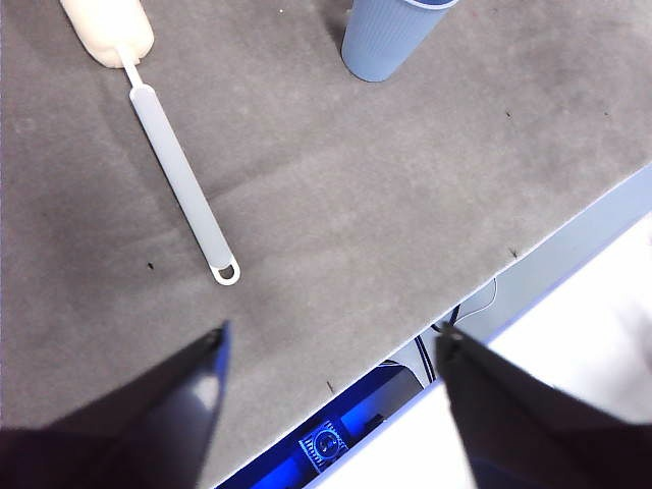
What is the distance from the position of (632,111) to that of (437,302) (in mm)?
387

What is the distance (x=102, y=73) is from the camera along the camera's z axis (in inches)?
14.70

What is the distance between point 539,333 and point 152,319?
0.33 metres

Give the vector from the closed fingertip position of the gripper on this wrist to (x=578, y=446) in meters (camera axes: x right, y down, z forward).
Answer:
(0.037, 0.004, -0.062)

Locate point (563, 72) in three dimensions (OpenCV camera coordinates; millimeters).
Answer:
(271, -204, 549)

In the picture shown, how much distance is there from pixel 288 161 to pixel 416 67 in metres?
0.19

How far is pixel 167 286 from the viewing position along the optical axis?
32.7 cm

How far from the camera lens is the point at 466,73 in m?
0.50

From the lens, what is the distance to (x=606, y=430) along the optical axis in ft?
0.22

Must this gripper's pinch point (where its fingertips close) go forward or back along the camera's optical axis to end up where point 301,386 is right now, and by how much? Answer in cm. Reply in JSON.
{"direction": "forward", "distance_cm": 20.2}

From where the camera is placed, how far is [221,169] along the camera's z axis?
373 mm

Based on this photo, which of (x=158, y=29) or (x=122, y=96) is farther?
(x=158, y=29)

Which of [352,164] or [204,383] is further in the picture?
[352,164]

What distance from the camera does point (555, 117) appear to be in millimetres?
519

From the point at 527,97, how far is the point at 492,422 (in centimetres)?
49.8

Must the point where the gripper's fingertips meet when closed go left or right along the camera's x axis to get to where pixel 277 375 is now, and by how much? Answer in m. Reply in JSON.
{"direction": "left", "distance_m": 0.040}

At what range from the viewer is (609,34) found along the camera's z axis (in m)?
0.61

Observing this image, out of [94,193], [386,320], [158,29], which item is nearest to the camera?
[94,193]

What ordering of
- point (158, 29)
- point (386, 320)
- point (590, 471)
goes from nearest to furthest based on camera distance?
point (590, 471) → point (386, 320) → point (158, 29)

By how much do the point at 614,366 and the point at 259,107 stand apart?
0.41m

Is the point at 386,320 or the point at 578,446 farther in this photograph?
the point at 386,320

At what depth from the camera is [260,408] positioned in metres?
0.32

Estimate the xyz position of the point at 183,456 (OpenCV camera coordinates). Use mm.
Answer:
(-33, 46, 101)

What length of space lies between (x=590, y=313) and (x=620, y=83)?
0.32 metres

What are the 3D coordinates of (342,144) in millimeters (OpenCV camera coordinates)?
(8, -91, 418)

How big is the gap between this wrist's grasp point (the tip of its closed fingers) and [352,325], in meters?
0.23

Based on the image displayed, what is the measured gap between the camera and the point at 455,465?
1.194 feet
